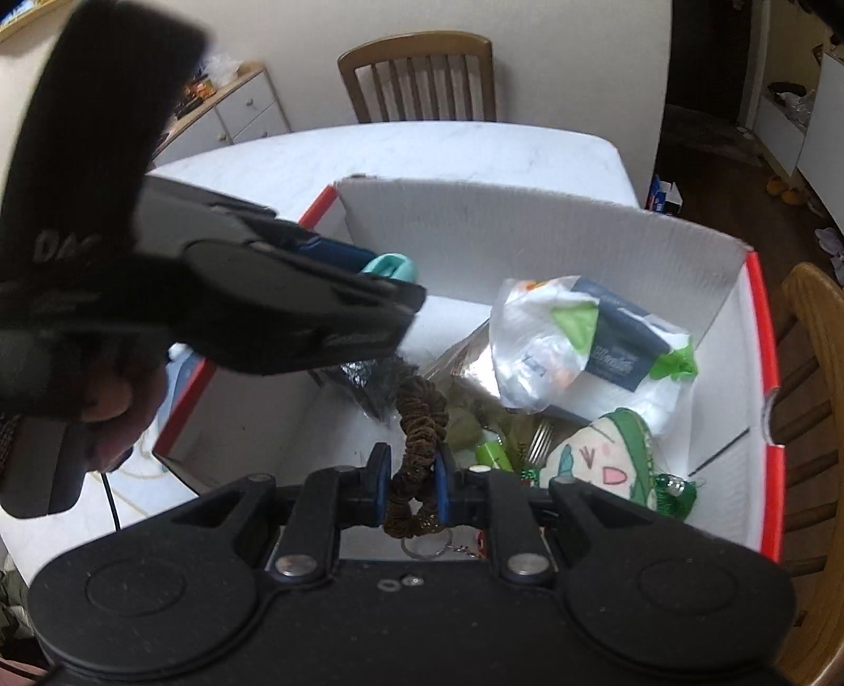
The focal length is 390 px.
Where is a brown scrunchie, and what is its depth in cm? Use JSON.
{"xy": [420, 406], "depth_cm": 14.6}
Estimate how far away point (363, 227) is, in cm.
28.0
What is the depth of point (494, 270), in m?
0.273
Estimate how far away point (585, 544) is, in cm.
6.3
